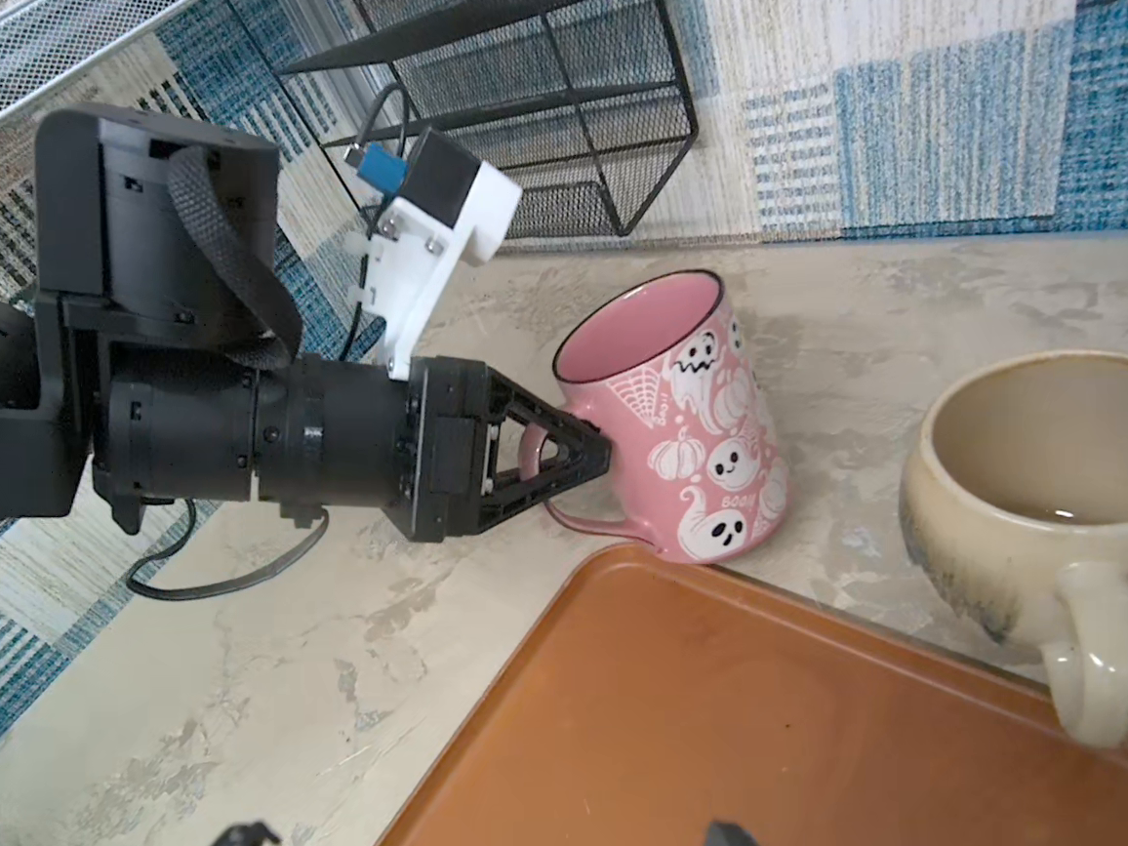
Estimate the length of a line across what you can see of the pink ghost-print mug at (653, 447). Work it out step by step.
True size ≈ 13.2 cm
Endpoints: (606, 304), (692, 562)
Size in the image = sqrt((692 - 606)^2 + (562 - 304)^2) = 272 px
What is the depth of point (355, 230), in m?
0.807
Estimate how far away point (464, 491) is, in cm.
25.0
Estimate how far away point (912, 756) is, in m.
0.263
